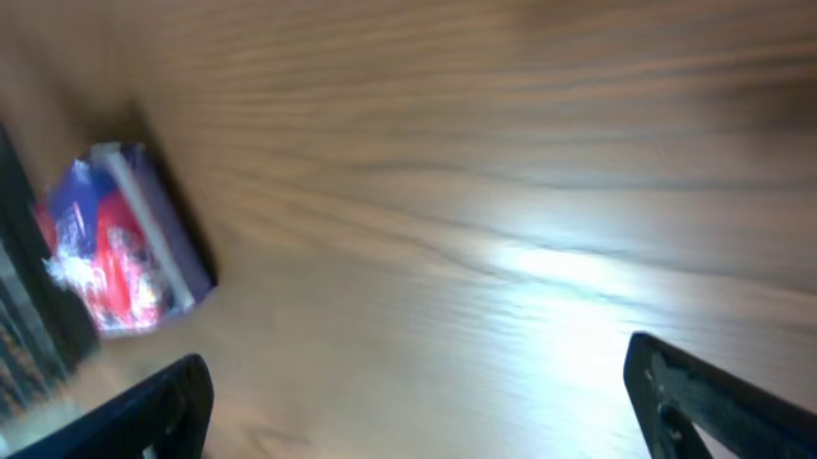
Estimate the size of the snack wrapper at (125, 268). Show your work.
Physical size ~ 11.9 cm
Endpoints: (72, 164), (156, 326)
Apparent size = sqrt((156 - 72)**2 + (326 - 164)**2) = 182 px
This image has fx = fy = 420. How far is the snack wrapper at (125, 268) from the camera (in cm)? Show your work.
Distance = focal length * physical size / apparent size = 420 * 11.9 / 182 = 27.5 cm
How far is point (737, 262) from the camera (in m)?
0.133
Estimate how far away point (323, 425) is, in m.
0.317
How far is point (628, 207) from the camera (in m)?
0.144
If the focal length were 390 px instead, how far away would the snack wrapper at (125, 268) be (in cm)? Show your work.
Distance = focal length * physical size / apparent size = 390 * 11.9 / 182 = 25.5 cm
